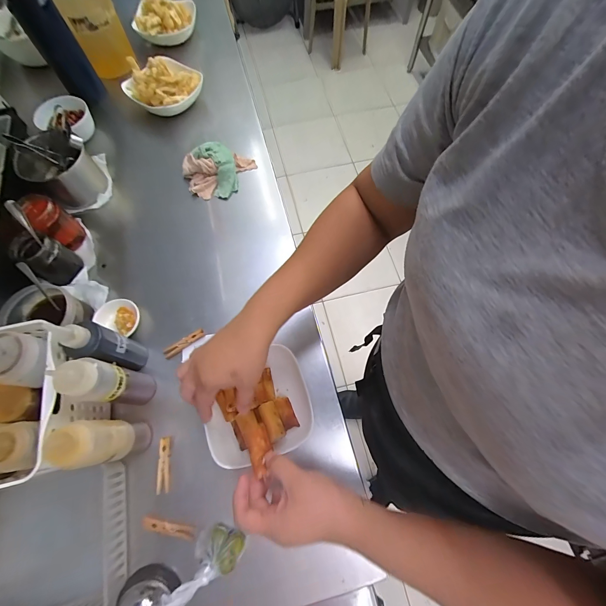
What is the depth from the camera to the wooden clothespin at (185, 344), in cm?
48.5
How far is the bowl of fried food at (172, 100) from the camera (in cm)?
66.2
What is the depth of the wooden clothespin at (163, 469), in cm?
41.8
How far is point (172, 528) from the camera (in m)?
0.393
